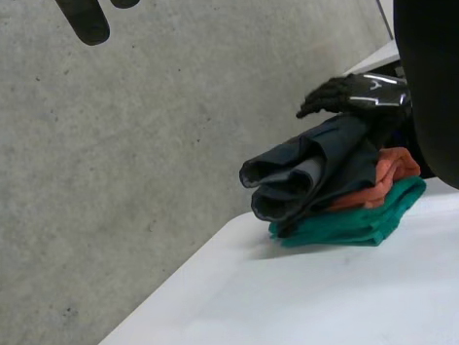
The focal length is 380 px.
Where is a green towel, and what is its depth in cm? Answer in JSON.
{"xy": [361, 226], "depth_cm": 54.7}
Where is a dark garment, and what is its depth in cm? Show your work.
Location: (328, 162)
Endpoints: (252, 197), (371, 143)
Apparent size = √((371 − 252)² + (197 − 143)²) = 131 px
True size ≈ 19.8 cm
Distance = focal length × true size ÷ apparent size = 380 × 19.8 ÷ 131 = 57.4 cm
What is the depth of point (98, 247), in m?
0.671
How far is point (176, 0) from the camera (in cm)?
99.5
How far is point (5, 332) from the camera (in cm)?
53.5
